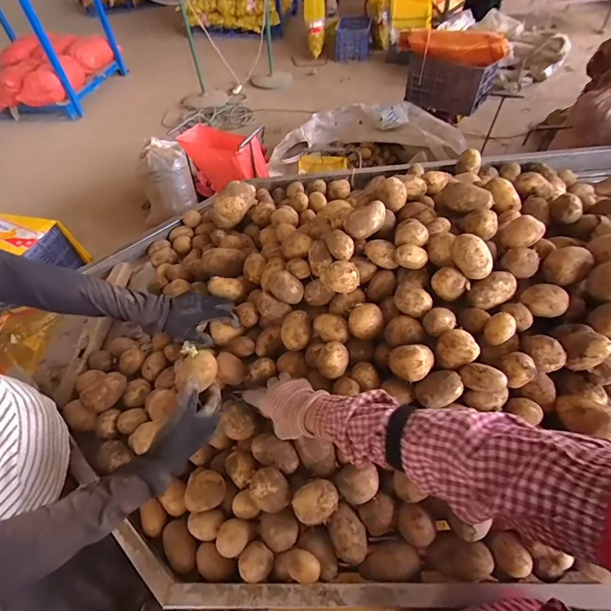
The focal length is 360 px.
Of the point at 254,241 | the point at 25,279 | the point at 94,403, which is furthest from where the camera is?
the point at 254,241

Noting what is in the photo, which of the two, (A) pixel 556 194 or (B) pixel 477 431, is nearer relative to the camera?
(B) pixel 477 431

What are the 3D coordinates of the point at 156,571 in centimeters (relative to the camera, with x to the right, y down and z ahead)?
(-20.9, 37.1, 49.7)

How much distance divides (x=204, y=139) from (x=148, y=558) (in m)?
1.418

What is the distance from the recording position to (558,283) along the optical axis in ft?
1.806

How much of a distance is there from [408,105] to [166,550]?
2060mm

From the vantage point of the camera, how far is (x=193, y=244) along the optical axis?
96.6 cm

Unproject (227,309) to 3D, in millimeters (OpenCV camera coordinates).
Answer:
(-157, 8, 710)

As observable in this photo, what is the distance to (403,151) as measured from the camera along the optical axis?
75.11 inches

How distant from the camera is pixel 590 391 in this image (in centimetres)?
49.9

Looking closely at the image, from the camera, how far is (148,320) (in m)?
0.627

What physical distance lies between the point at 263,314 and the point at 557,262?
49.1 cm

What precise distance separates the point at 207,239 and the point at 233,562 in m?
0.735

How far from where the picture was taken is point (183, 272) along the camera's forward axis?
890 mm

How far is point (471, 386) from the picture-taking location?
49.5 cm

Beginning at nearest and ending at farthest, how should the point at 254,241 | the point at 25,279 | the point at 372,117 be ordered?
the point at 25,279
the point at 254,241
the point at 372,117

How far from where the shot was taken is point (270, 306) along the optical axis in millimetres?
666

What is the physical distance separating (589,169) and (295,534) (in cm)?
105.3

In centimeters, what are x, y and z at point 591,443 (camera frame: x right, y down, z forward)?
(22.0, 10.6, 27.4)

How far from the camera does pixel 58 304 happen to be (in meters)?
0.602

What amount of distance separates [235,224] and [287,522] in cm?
68.3

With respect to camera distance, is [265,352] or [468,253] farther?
[265,352]

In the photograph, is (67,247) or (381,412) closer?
(381,412)
